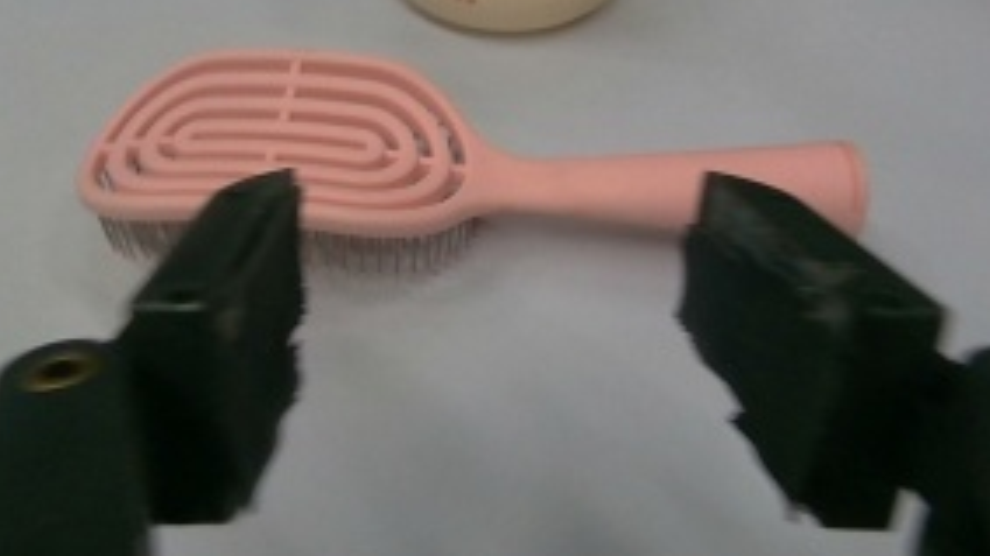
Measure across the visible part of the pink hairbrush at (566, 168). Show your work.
Actual size ~ 21.8 cm
Edge pixels: (94, 146), (862, 183)
Size in pixels = sqrt((862 - 94)**2 + (183 - 146)**2) = 769 px
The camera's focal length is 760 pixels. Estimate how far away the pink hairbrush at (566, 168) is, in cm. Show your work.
Depth = focal length * actual size / size in pixels = 760 * 21.8 / 769 = 21.5 cm
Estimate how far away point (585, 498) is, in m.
0.179
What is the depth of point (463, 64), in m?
0.297
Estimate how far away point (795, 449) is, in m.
0.074
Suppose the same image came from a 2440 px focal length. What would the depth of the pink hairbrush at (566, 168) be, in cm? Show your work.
Depth = focal length * actual size / size in pixels = 2440 * 21.8 / 769 = 69.2 cm
